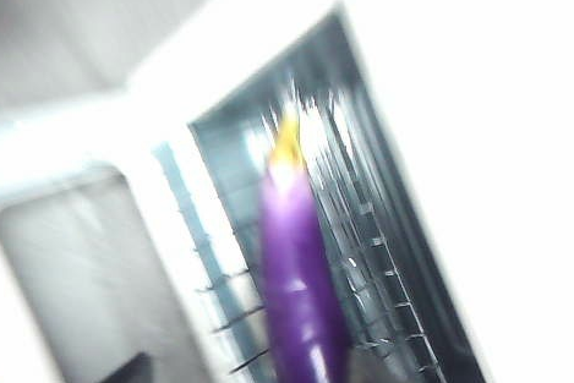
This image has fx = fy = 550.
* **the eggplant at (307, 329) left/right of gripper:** right
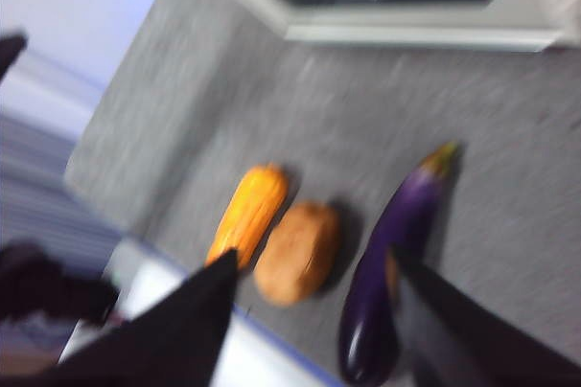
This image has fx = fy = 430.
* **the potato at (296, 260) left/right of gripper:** left
